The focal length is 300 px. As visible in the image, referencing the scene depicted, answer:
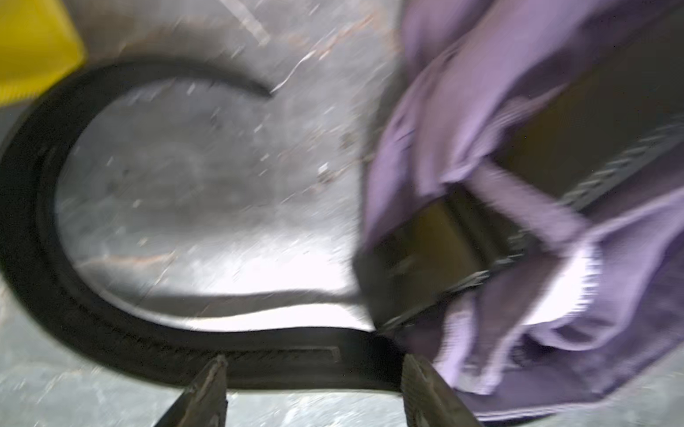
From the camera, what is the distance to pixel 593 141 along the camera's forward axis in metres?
0.113

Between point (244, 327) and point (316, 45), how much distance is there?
15.3 cm

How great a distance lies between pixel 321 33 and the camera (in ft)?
0.520

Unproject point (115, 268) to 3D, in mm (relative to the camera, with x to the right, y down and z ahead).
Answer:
(-118, 27, 144)

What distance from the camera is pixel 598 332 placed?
0.528 feet

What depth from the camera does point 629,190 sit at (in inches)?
4.31

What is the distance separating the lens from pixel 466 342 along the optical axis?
0.427ft

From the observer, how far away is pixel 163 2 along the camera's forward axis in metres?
0.134

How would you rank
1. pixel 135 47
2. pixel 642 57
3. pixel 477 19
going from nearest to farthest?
pixel 642 57, pixel 135 47, pixel 477 19

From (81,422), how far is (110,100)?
0.161 m

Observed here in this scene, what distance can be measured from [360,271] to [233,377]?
83 mm

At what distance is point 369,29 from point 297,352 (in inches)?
6.70

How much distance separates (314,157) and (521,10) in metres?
0.109

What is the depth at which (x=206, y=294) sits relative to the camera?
0.159 meters

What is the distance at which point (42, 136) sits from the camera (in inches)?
4.71

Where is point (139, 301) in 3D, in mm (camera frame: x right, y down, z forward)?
(-109, 44, 150)

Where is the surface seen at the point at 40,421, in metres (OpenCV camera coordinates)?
(-0.160, 0.103, 0.143)

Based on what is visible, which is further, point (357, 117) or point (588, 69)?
point (357, 117)

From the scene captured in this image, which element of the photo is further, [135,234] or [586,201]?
[135,234]

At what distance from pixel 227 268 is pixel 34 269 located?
0.087m

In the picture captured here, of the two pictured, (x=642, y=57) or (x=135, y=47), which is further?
(x=135, y=47)

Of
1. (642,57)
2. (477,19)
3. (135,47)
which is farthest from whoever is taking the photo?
(477,19)

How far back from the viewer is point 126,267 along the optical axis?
14.5cm
